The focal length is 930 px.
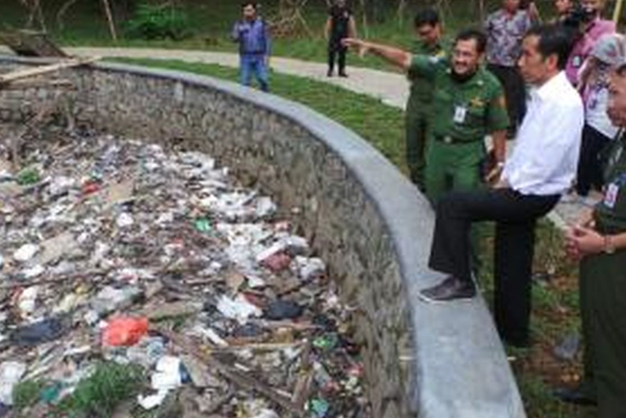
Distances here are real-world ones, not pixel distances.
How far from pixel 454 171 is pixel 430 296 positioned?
1460 mm

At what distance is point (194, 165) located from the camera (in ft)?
38.9

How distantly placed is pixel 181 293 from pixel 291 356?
57.2 inches

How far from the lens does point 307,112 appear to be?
9.48 metres

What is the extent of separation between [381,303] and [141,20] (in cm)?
1946

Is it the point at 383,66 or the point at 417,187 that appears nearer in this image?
the point at 417,187

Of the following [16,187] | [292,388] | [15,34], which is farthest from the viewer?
[15,34]

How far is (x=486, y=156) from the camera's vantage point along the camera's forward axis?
239 inches

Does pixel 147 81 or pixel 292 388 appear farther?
pixel 147 81

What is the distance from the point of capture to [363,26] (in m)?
25.0

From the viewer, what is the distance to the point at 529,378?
5.20 metres

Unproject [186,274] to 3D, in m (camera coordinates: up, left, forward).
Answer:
(-0.59, 1.14, 8.36)

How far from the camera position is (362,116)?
12.4 m

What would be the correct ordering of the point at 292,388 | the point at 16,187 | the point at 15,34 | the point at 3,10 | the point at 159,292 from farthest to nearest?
the point at 3,10 > the point at 15,34 > the point at 16,187 > the point at 159,292 > the point at 292,388

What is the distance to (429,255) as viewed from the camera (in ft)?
16.6

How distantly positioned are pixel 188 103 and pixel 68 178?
6.20 feet

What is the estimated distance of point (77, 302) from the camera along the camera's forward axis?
8.11 meters

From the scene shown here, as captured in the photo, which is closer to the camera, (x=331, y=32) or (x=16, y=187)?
(x=16, y=187)

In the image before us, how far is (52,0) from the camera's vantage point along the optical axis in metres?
28.8

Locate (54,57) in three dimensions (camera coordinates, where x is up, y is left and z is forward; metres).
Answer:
(2.52, 4.31, 15.40)

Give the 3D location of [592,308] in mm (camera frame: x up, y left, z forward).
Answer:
(-464, -1307, 4341)

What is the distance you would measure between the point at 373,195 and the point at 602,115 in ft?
8.09

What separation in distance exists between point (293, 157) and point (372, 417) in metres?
3.88
